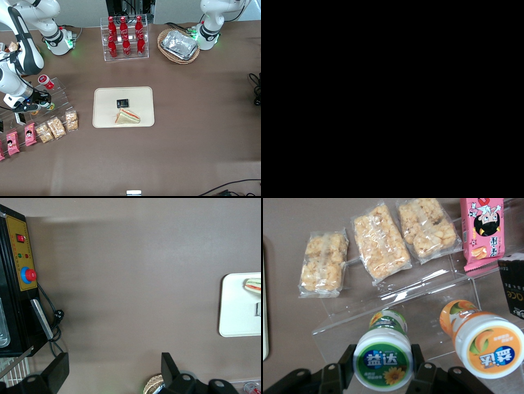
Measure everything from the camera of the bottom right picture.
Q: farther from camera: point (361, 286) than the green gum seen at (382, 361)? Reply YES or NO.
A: YES
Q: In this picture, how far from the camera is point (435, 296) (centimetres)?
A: 28.8
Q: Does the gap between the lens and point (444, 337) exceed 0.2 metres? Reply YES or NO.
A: YES
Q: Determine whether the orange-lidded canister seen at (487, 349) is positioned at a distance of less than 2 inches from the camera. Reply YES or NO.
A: NO
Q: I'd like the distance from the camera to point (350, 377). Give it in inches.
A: 5.0
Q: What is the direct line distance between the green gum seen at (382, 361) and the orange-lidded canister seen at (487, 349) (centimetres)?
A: 8.8
